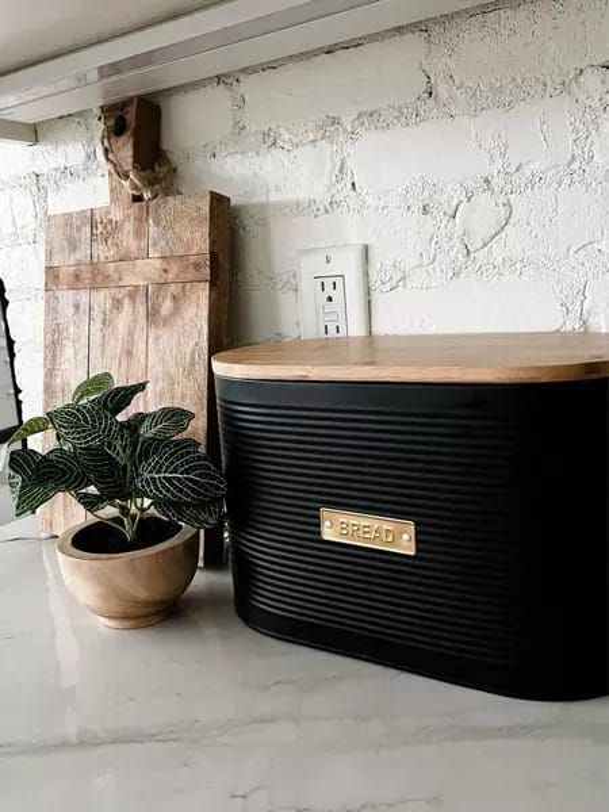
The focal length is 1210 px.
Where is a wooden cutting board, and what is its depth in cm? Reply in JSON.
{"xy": [138, 298], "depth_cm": 131.4}
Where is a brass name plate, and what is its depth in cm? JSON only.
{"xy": [368, 531], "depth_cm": 101.0}
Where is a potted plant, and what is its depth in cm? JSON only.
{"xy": [122, 500], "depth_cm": 112.5}
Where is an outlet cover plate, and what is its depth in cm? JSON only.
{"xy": [321, 284], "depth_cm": 127.5}
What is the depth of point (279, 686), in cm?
101.6
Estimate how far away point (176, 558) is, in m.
1.112
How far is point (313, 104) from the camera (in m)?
1.252
